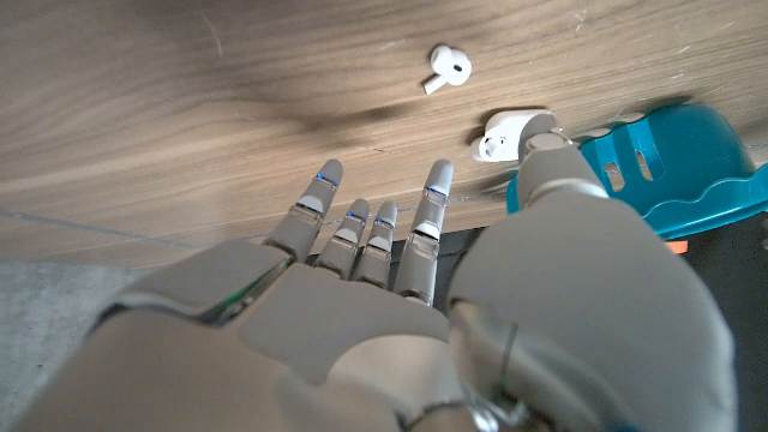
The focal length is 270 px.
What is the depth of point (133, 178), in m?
0.235
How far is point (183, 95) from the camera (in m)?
0.157
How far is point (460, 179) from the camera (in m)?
0.341
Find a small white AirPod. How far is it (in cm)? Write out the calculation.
Location: (448, 66)
Edge pixels: (430, 68), (468, 77)
Apparent size = √((468 − 430)² + (77 − 68)²) = 39 px
Actual size ≈ 2.4 cm
Distance from the camera = focal length × actual size / apparent size = 270 × 2.4 / 39 = 16.6 cm
